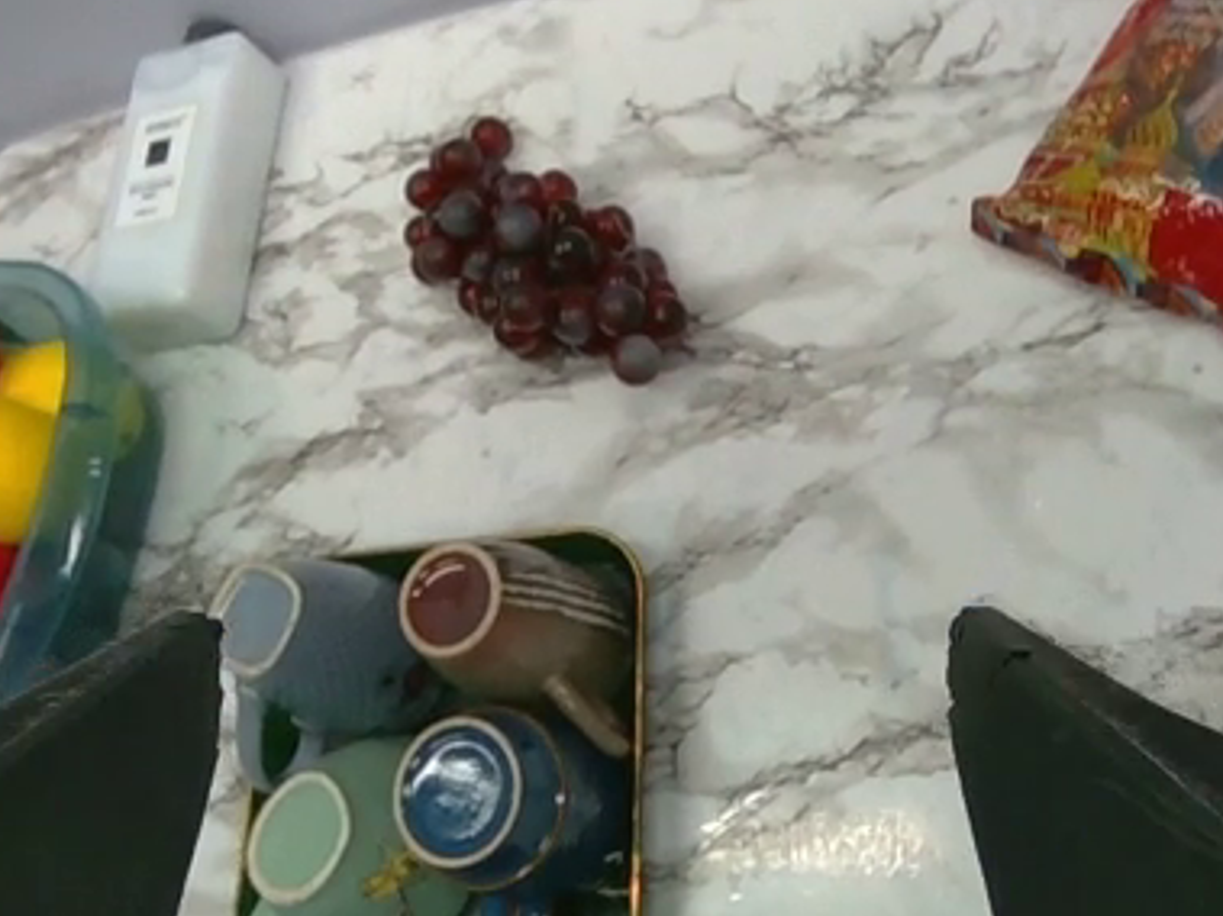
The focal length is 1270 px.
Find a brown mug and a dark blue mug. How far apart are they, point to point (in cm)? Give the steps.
Brown mug: at (505, 617), depth ≈ 44.0 cm
Dark blue mug: at (511, 804), depth ≈ 41.9 cm
Difference across the image ≈ 6.0 cm
Depth difference = 44.0 − 41.9 = 2.1 cm
Total distance = √(difference across the image² + depth difference²) = √(6.0² + 2.1²) = 6.4 cm
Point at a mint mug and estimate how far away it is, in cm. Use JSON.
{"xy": [340, 882], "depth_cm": 46.3}
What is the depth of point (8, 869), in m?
0.10
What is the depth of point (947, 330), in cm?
50.1
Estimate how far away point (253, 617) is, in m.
0.48
